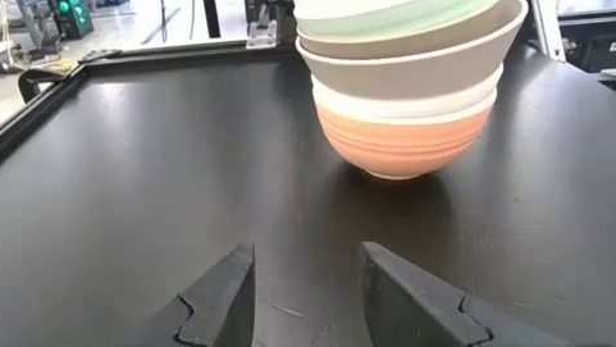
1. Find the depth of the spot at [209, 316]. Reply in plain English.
The spot at [209, 316] is at a depth of 6.5 centimetres.
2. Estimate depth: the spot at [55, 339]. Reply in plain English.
The photo places the spot at [55, 339] at a depth of 25.0 centimetres.
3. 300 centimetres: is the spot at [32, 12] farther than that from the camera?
Yes.
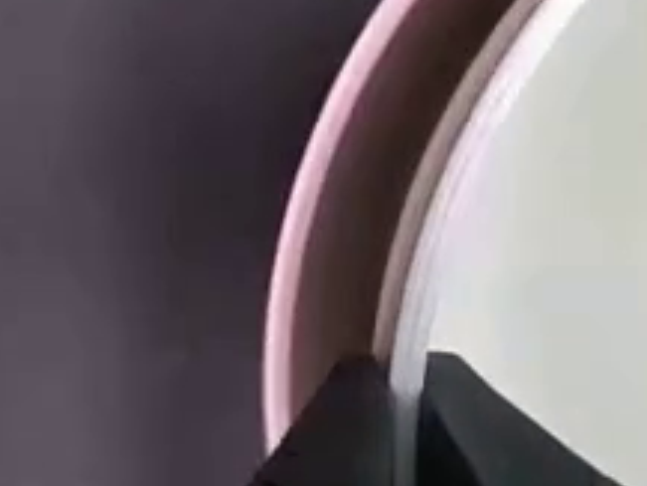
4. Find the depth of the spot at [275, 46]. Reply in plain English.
The spot at [275, 46] is at a depth of 23.0 centimetres.
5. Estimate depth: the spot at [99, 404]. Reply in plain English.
The photo places the spot at [99, 404] at a depth of 24.2 centimetres.
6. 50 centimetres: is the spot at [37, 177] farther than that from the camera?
No.
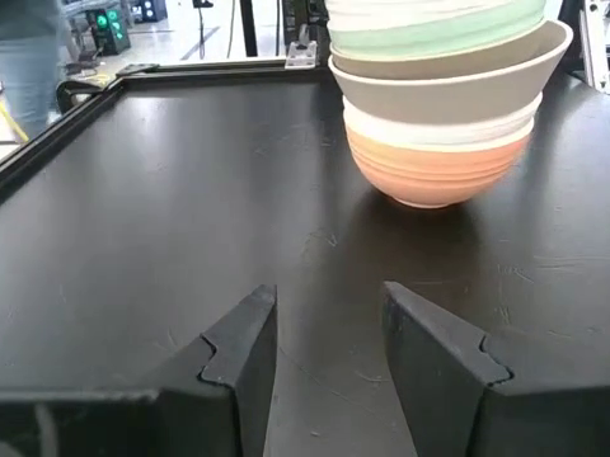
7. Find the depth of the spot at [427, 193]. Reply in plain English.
The spot at [427, 193] is at a depth of 30.6 centimetres.
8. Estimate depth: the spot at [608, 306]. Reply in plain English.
The photo places the spot at [608, 306] at a depth of 27.2 centimetres.
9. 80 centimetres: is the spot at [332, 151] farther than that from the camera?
No.
